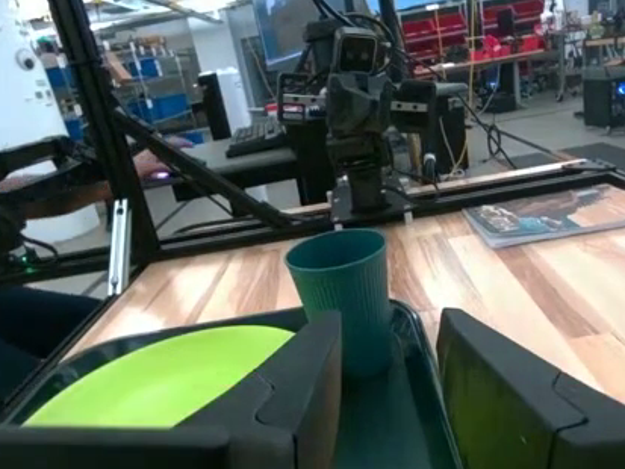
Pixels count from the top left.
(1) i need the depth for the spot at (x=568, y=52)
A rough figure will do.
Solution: Approximately 458 centimetres
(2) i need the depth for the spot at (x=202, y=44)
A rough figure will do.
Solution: Approximately 458 centimetres
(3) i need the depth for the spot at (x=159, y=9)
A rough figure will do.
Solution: Approximately 450 centimetres
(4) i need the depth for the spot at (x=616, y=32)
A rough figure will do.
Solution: Approximately 424 centimetres
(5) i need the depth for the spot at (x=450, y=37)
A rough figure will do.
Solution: Approximately 455 centimetres
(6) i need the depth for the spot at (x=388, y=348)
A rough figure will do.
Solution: Approximately 41 centimetres
